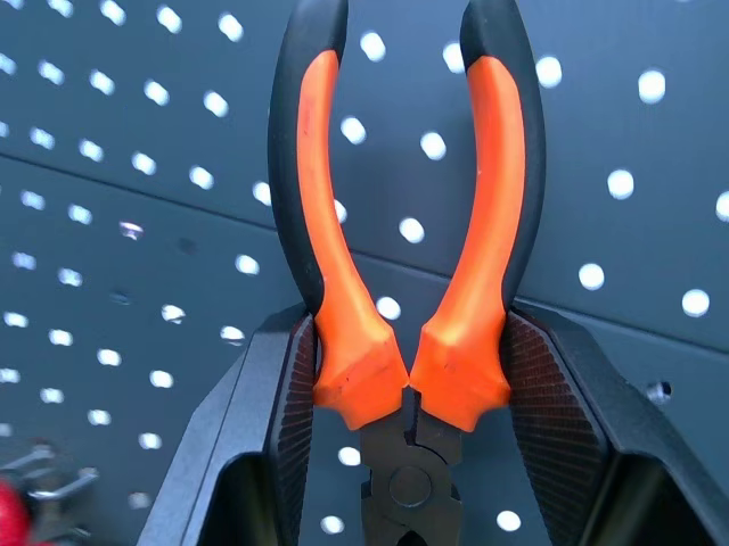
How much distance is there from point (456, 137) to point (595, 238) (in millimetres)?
47

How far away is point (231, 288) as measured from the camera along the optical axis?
0.141 m

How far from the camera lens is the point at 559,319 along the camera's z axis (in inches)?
3.07

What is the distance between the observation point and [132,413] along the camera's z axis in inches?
5.93

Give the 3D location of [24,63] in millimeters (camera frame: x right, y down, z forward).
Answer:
(-114, -71, 151)

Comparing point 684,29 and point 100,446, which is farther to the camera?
point 100,446

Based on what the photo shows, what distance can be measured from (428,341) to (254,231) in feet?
0.248

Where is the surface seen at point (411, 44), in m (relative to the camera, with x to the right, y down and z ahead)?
(0.015, -0.065, 0.127)

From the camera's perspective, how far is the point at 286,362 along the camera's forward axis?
7.1 centimetres

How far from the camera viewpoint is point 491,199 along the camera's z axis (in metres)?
0.082

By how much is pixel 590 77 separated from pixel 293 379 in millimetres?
111

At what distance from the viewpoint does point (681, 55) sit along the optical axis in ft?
0.376

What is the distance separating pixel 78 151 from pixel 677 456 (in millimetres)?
176

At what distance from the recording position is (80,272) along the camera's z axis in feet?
0.496

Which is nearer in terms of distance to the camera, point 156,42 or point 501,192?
point 501,192

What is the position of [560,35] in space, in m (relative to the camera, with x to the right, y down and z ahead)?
(0.054, -0.064, 0.119)

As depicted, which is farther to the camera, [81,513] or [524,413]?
[81,513]

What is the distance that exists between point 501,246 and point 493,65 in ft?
0.106

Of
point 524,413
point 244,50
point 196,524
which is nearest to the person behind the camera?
point 196,524

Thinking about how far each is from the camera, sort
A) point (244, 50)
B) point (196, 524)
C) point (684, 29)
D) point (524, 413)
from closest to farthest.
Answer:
point (196, 524), point (524, 413), point (684, 29), point (244, 50)

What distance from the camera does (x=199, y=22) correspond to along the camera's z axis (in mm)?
137

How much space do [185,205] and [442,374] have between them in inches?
3.96

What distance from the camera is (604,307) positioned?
0.406 ft
